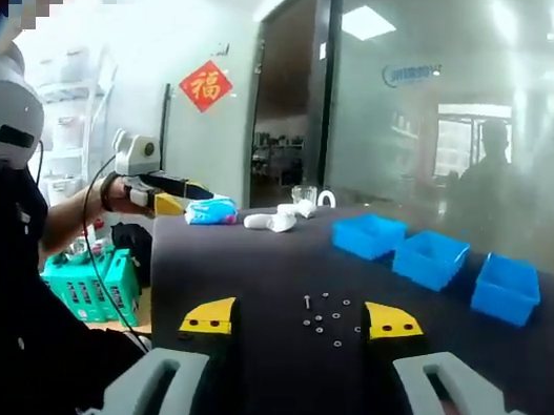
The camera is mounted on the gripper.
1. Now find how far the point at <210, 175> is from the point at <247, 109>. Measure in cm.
Roughly 60.9cm
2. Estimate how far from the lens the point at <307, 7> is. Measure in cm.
Roughly 107.1cm
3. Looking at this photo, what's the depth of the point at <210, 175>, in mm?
Roughly 1718mm
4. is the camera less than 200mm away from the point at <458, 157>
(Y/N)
N
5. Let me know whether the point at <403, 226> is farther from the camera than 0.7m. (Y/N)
N
